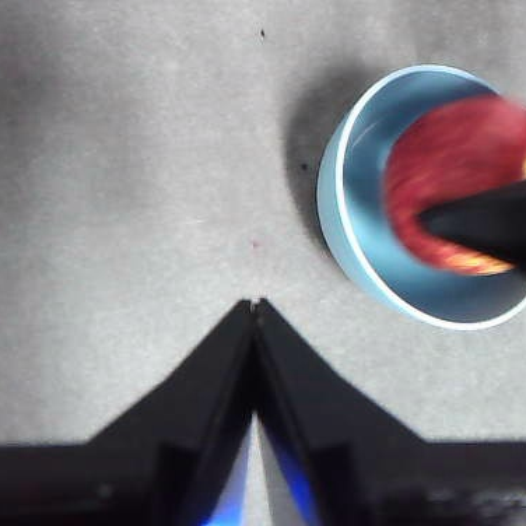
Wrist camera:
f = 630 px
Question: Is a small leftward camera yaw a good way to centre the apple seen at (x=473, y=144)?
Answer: No

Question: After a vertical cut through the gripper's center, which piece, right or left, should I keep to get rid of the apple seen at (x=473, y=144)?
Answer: Left

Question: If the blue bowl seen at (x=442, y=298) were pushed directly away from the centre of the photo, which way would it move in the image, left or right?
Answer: Right

